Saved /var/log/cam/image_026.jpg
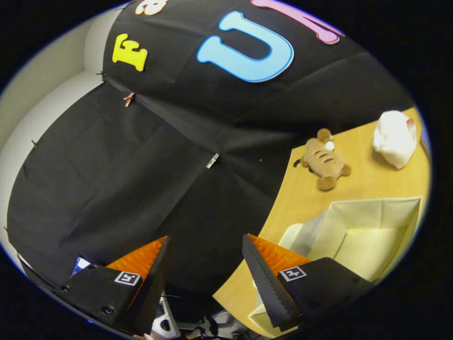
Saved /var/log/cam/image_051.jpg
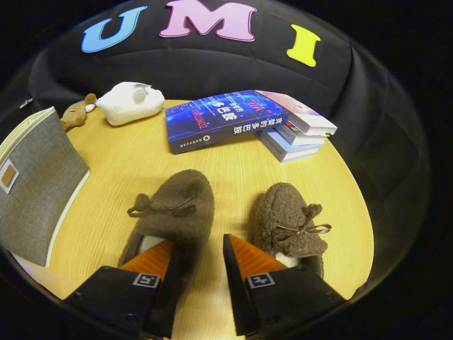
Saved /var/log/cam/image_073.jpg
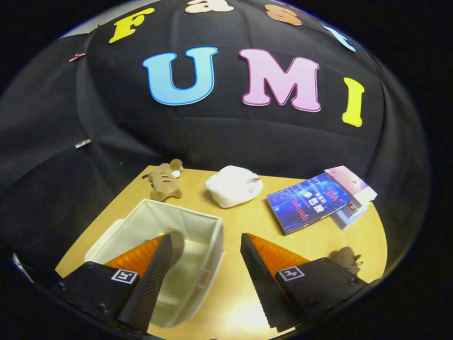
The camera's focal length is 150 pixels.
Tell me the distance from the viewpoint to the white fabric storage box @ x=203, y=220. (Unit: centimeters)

29.5

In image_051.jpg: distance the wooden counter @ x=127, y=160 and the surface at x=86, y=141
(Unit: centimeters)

18.5

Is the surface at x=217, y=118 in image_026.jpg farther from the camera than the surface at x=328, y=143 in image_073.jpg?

Yes

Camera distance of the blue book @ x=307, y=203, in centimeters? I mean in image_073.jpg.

43.5

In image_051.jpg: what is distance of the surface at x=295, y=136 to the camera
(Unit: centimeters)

31.8

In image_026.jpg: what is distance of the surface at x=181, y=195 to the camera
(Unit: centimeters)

75.2

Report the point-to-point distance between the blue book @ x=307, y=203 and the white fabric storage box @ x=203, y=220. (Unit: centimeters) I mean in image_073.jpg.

33.5

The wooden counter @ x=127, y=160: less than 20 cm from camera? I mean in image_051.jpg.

No

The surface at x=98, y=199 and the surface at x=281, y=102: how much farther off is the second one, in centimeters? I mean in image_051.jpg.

19.5

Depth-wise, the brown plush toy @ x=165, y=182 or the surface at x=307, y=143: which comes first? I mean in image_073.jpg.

brown plush toy @ x=165, y=182

